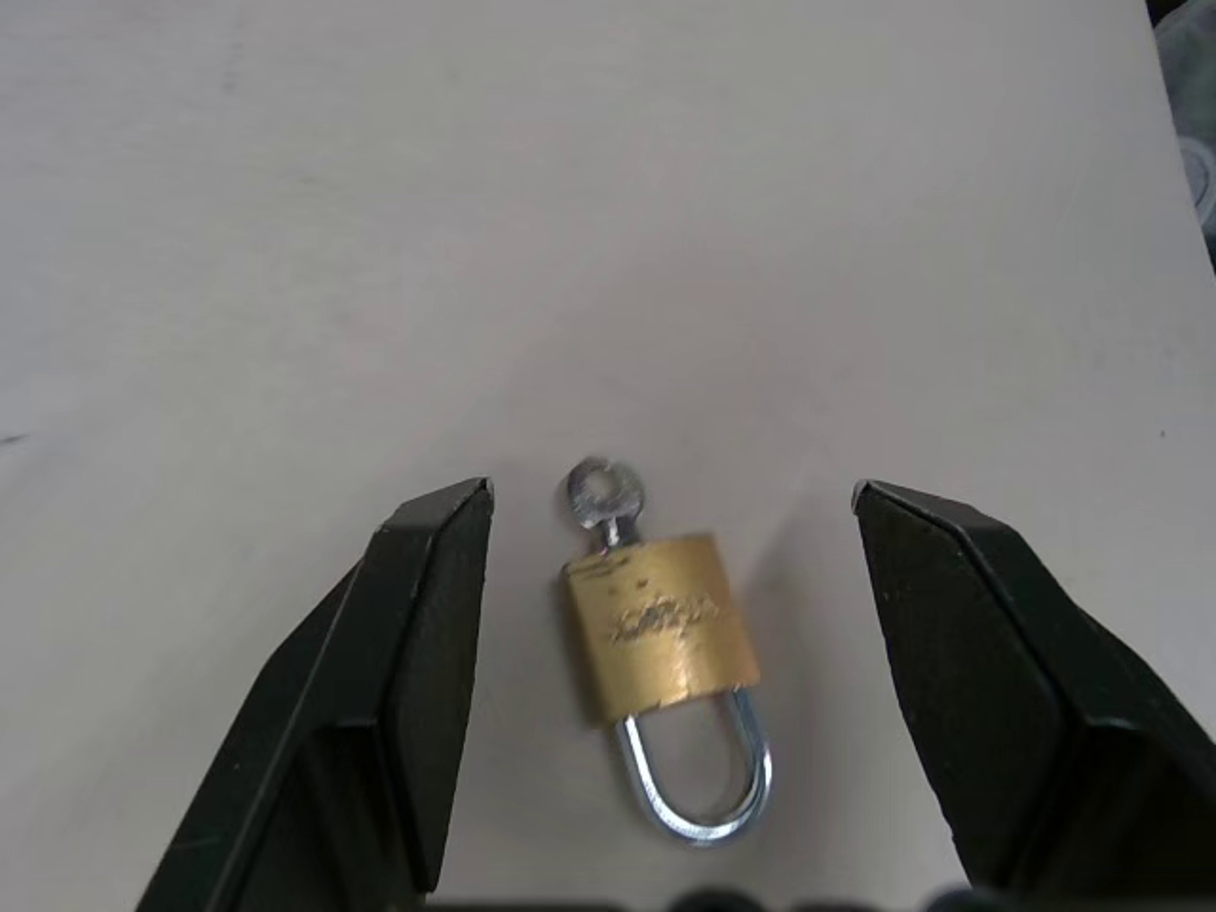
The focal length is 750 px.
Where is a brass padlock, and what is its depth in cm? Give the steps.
Location: (660, 622)
Endpoints: (619, 464), (720, 840)
Apparent size = √((720 - 619)² + (840 - 464)²) = 389 px
True size ≈ 5.6 cm
Depth = focal length × true size / apparent size = 750 × 5.6 / 389 = 10.8 cm
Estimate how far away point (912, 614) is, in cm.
8.6
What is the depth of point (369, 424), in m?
0.11
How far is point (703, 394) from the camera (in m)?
0.13
